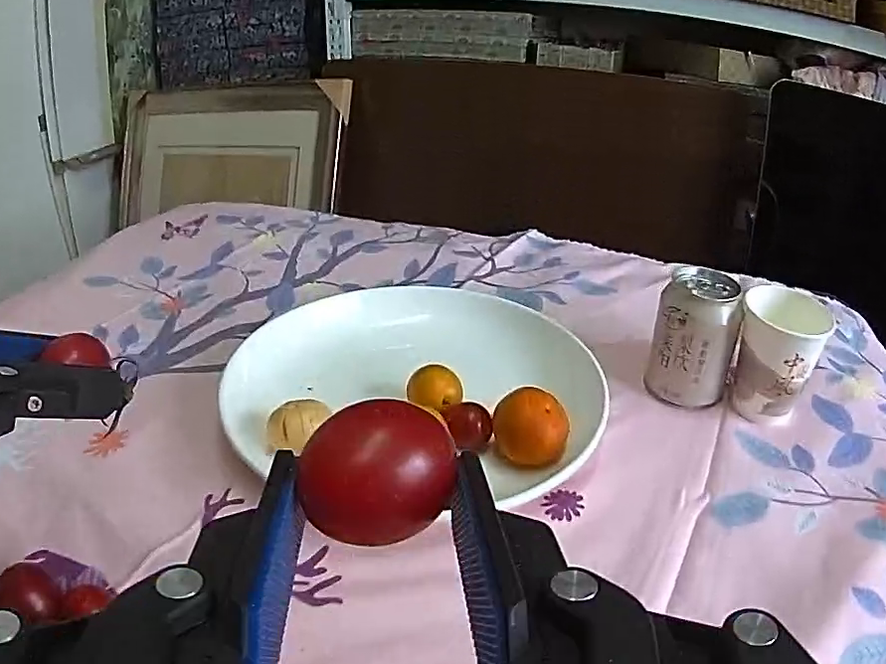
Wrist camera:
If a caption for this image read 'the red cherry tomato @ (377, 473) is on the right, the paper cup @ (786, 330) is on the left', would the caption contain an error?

yes

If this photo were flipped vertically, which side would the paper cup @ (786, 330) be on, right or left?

right

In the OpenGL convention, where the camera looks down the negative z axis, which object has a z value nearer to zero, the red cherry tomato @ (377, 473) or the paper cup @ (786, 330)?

the red cherry tomato

